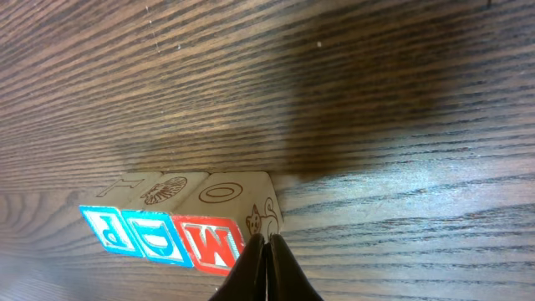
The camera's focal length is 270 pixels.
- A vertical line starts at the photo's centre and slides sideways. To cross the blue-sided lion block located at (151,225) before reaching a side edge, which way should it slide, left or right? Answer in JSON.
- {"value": "left"}
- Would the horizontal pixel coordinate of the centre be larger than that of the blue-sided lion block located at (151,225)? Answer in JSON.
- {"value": "yes"}
